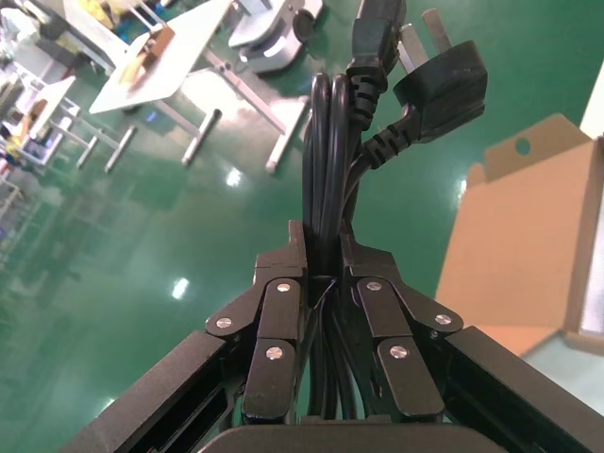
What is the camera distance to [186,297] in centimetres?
208.5

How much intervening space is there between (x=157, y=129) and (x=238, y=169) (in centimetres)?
114.8

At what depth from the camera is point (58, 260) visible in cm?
303.0

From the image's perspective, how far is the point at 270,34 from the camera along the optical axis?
7.980 ft

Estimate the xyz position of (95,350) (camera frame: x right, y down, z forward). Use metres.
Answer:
(-1.171, 0.705, 2.288)

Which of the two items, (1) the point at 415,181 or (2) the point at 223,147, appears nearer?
(1) the point at 415,181

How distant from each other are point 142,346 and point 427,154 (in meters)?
1.67

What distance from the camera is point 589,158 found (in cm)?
46.8

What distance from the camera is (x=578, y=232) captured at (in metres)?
0.45

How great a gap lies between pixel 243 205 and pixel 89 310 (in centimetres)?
124.5

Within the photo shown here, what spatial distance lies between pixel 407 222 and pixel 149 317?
144.2 centimetres

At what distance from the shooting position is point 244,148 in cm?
239.4

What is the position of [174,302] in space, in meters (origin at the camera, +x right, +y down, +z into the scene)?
(-0.666, 0.396, 2.118)

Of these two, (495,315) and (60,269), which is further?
(60,269)

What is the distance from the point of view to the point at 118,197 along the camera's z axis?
9.697ft

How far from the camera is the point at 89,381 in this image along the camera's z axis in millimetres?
2202

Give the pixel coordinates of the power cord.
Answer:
(366,104)

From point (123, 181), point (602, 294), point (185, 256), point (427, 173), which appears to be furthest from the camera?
point (123, 181)
